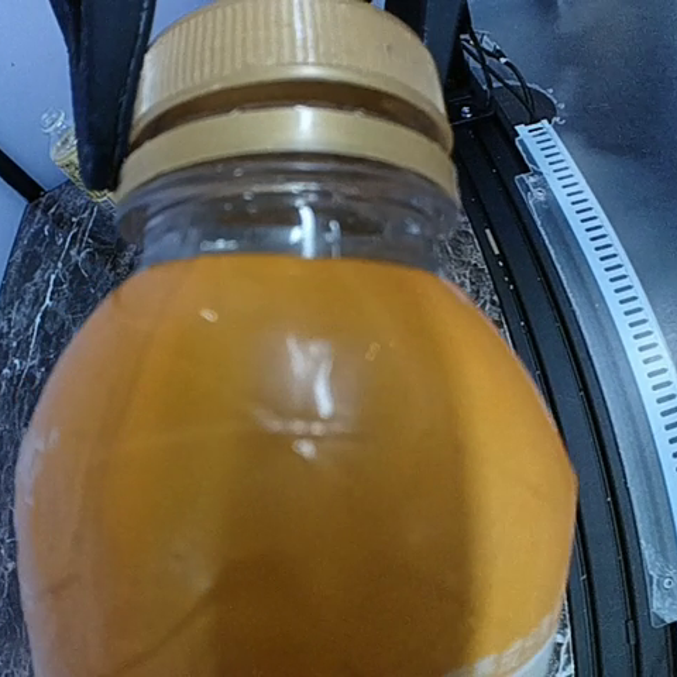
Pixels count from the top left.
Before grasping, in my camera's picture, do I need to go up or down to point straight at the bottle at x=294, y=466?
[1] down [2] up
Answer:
2
